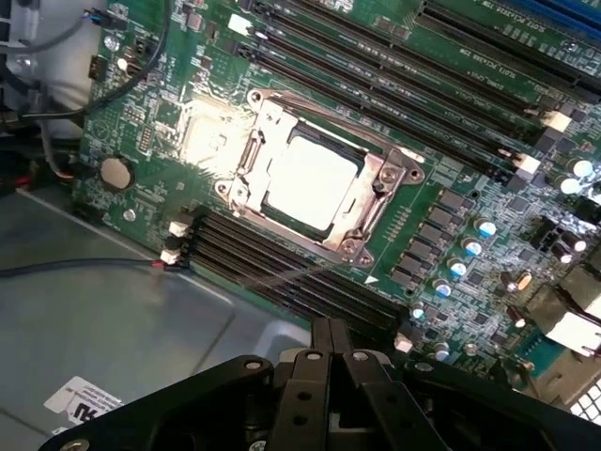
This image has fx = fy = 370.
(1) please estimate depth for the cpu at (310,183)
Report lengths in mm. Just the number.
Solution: 202
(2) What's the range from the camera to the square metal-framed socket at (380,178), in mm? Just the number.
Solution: 193
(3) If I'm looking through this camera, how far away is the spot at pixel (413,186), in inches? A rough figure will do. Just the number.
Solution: 8
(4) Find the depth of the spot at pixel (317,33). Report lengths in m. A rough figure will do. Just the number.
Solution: 0.18
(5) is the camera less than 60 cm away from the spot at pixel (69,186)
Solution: Yes
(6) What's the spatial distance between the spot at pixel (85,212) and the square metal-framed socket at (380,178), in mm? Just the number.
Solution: 190
